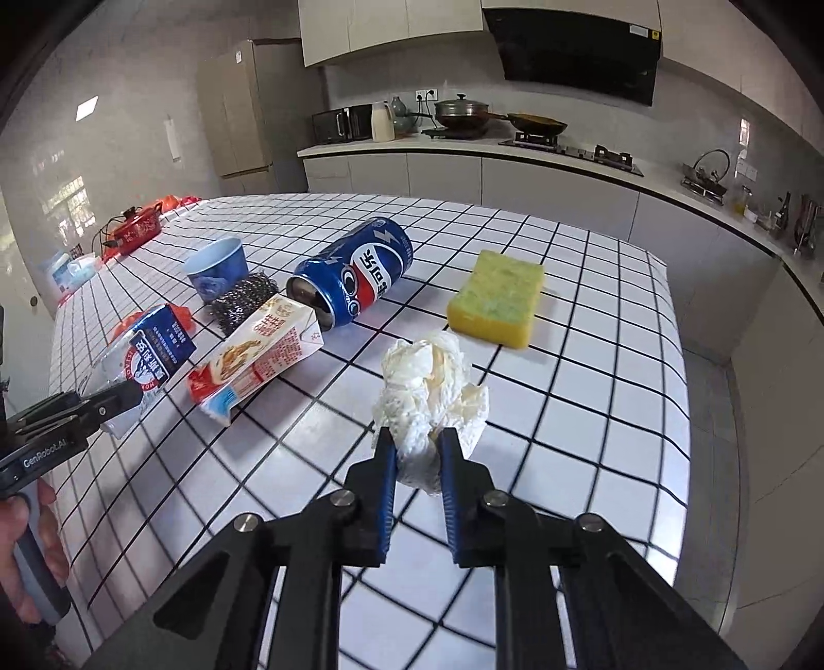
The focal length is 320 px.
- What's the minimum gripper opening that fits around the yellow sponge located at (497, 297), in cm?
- approx. 6.2 cm
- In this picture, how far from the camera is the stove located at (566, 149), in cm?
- approx. 121.6 cm
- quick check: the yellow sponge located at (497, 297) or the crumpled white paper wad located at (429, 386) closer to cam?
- the crumpled white paper wad
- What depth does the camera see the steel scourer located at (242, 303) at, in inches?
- approx. 9.5 in
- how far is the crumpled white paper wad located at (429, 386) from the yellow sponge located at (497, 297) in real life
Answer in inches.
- approx. 5.4 in
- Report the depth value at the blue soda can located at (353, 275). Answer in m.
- approx. 0.228 m
